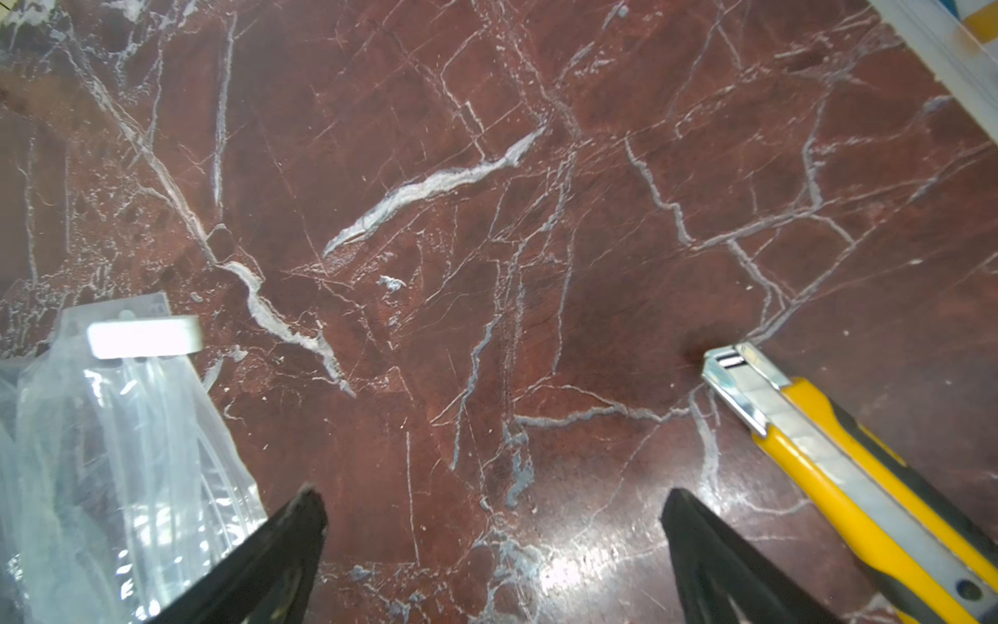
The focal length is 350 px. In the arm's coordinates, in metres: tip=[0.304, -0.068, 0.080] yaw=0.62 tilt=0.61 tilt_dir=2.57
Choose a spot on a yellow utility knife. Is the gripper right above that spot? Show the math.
Yellow utility knife: pixel (819, 434)
Going straight down, the gripper lands at: (530, 439)
Error right in the image ~ 0.103 m
Error up in the image ~ 0.012 m
Image right, in the arm's axes = (cos(yaw), sin(yaw)) = (cos(0.62), sin(0.62)) = (0.814, 0.581)
Image up, in the arm's axes = (-sin(yaw), cos(yaw)) = (-0.581, 0.814)
Move = error right * image right + error up * image up = 0.103 * (0.814, 0.581) + 0.012 * (-0.581, 0.814) = (0.077, 0.070) m
Goal = tip + move = (0.304, -0.068) + (0.077, 0.070) = (0.381, 0.002) m
Distance to move = sqrt(0.077**2 + 0.070**2) = 0.104 m
Lined up (within 0.02 m)? 0.104 >= 0.02, so no
